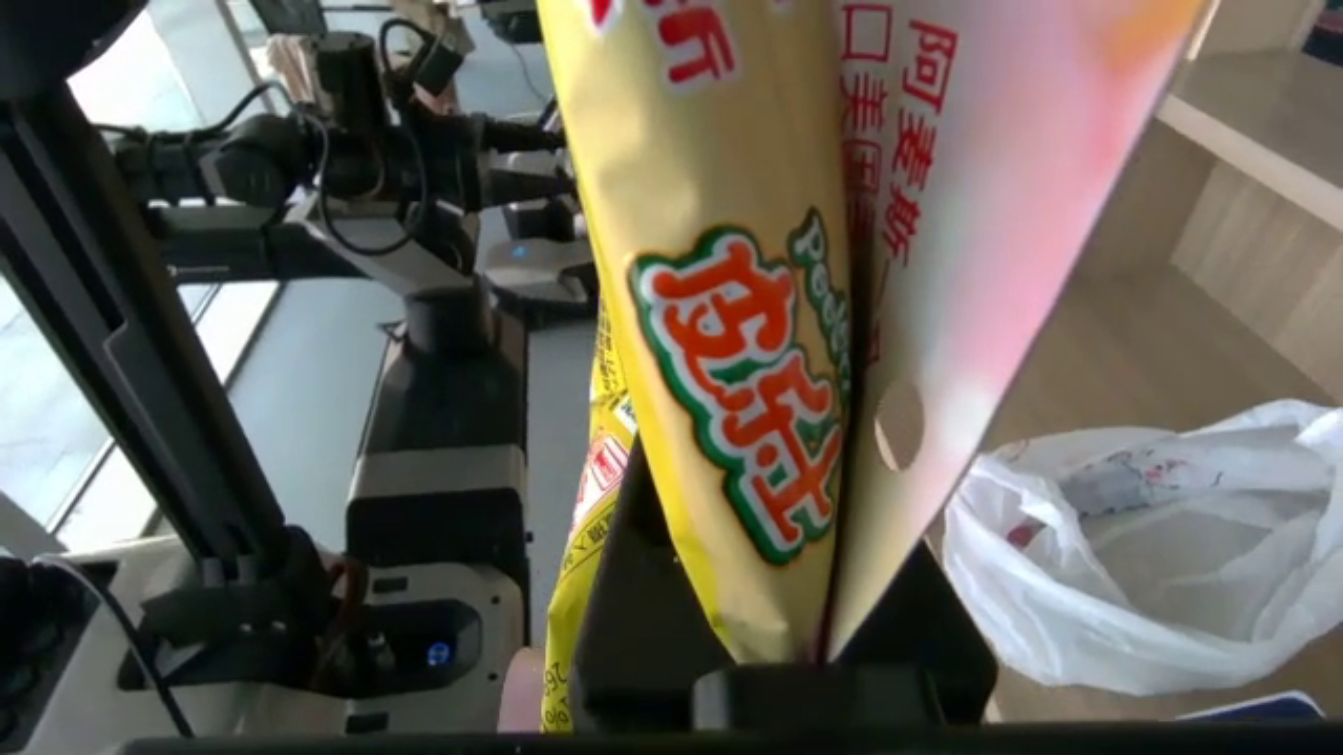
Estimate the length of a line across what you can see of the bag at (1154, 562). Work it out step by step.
Physical span ≈ 22.4 cm
Edge pixels: (1134, 429), (1174, 691)
Span in pixels = √((1174 − 1134)² + (691 − 429)²) = 265 px
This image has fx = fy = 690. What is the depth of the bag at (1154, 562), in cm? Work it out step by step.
Distance = focal length × physical span ÷ span in pixels = 690 × 22.4 ÷ 265 = 58.3 cm
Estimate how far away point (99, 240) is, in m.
0.261
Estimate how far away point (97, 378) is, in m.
0.302
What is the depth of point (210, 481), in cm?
35.0
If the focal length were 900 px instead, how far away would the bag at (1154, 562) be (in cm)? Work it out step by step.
Distance = focal length × physical span ÷ span in pixels = 900 × 22.4 ÷ 265 = 76.1 cm
